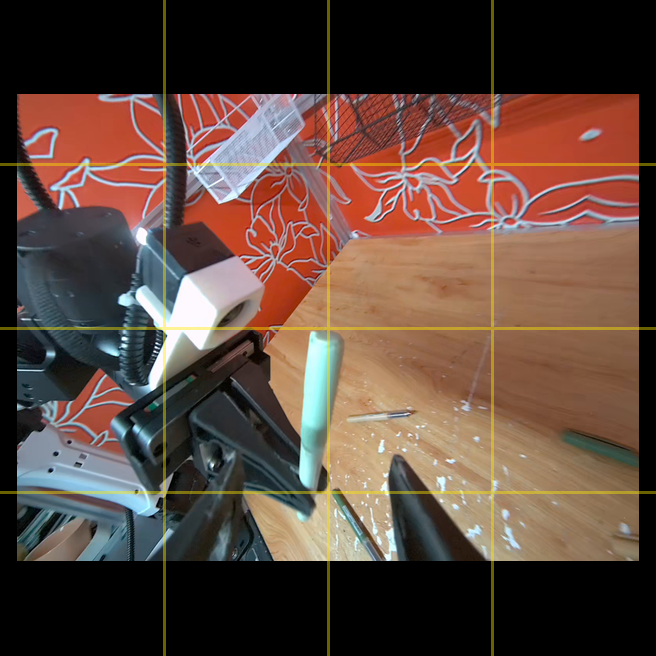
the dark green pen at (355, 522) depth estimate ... 38cm
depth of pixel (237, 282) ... 11cm
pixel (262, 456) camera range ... 14cm
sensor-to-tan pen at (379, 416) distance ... 46cm
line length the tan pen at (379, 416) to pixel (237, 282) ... 40cm
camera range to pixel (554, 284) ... 44cm
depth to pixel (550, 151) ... 44cm
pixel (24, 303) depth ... 16cm
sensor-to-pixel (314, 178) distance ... 82cm
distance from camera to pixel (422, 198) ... 66cm
